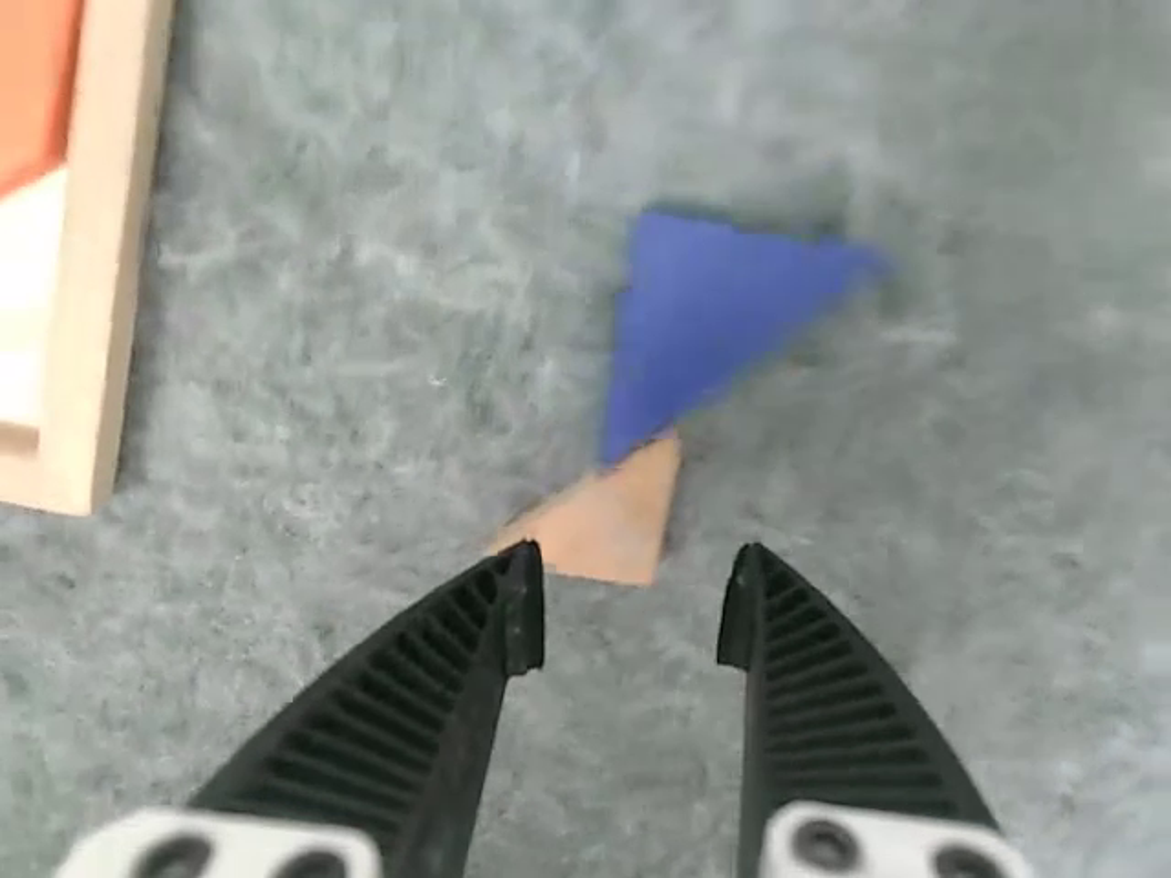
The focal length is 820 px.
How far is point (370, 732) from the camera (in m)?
0.087
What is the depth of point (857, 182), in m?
0.159
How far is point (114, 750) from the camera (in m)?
0.178
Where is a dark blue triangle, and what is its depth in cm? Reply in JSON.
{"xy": [707, 308], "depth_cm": 15.4}
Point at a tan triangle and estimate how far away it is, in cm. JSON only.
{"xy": [606, 525], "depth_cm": 16.3}
